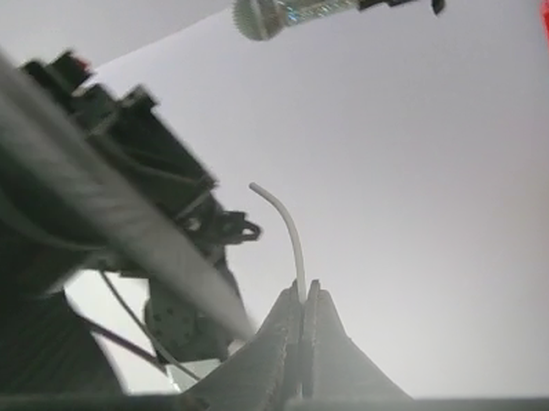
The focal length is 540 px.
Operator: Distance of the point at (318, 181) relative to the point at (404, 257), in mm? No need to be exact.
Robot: 180 mm.
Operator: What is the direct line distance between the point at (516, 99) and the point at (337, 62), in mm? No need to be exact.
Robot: 276 mm.
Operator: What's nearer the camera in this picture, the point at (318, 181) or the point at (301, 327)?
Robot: The point at (301, 327).
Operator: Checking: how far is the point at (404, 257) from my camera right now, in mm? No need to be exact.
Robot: 786 mm.
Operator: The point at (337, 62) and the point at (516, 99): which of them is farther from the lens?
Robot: The point at (337, 62).
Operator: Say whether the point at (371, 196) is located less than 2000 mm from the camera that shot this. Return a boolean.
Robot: True
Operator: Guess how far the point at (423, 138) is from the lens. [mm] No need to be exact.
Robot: 787 mm.
